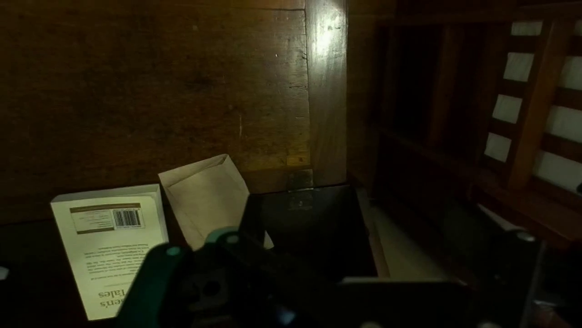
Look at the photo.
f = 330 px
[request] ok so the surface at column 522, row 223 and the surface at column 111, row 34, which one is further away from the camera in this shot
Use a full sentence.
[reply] Comparing the surface at column 111, row 34 and the surface at column 522, row 223, the more distant object is the surface at column 522, row 223.
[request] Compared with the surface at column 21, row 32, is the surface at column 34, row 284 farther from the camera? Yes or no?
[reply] Yes
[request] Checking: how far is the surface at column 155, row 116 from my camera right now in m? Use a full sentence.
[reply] The distance between the camera and the surface at column 155, row 116 comes out to 0.451 meters.
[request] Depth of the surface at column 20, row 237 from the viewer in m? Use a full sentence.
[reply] The depth of the surface at column 20, row 237 is 0.450 meters.
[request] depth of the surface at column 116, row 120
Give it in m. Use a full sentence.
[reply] The z-distance from the camera to the surface at column 116, row 120 is 0.440 meters.
